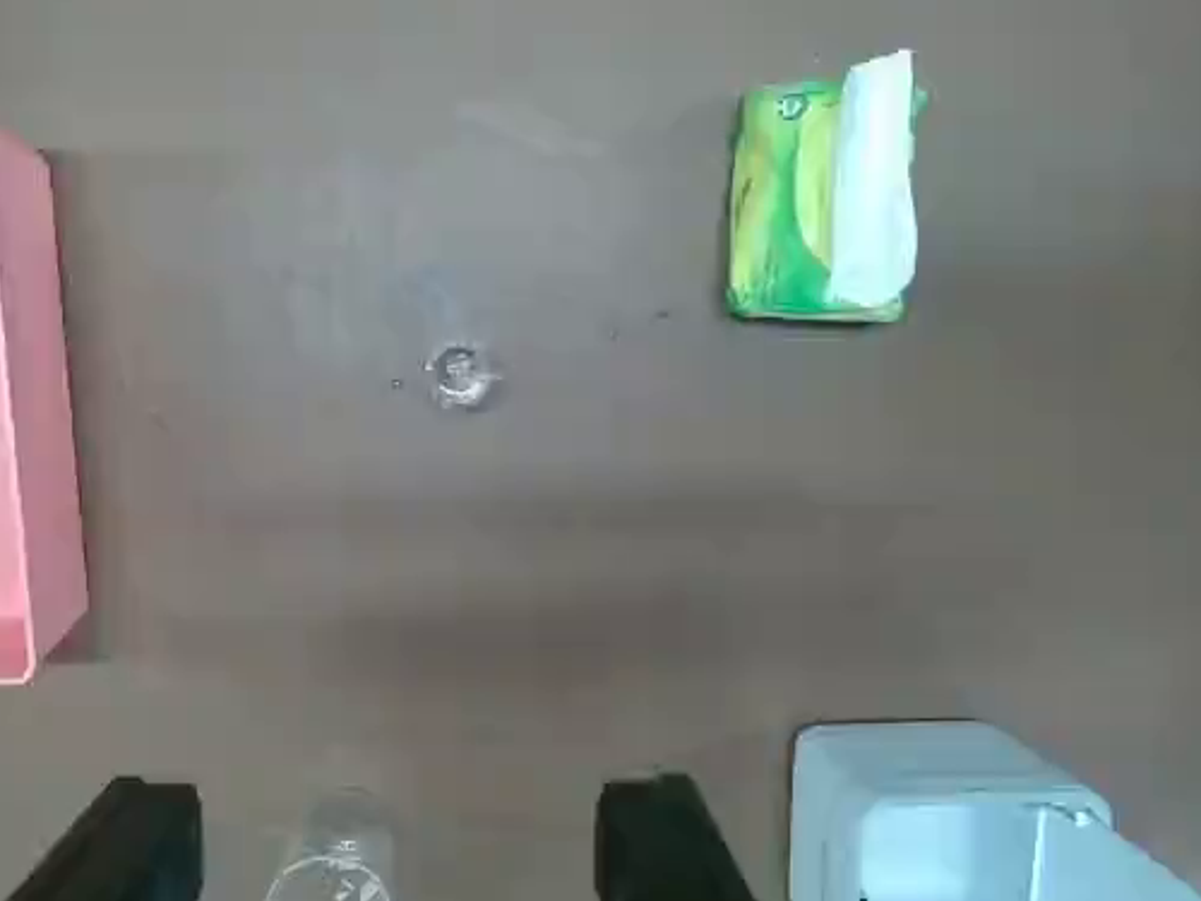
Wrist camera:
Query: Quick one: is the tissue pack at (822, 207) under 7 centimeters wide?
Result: no
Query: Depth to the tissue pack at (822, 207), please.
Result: Maybe 51 centimeters.
